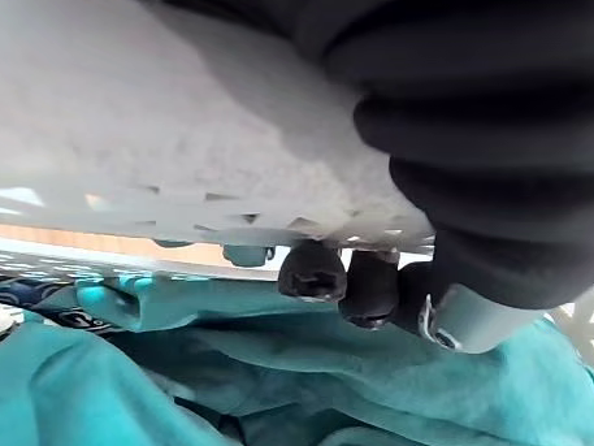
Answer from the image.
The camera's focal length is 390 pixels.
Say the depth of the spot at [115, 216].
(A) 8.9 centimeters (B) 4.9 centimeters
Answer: A
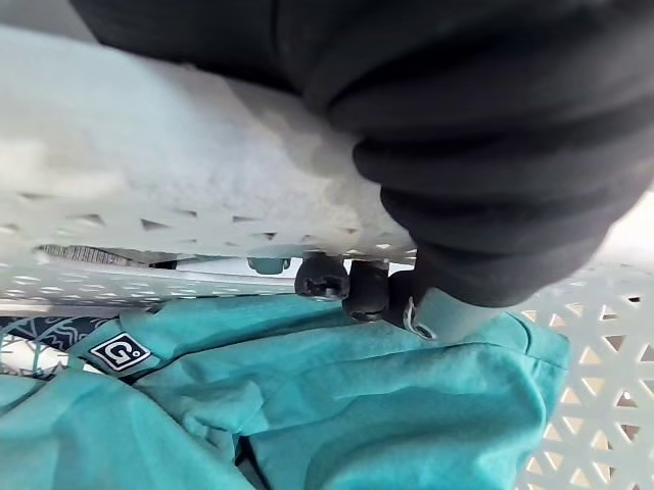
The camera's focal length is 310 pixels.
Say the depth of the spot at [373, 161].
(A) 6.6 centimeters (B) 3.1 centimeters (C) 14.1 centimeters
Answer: A
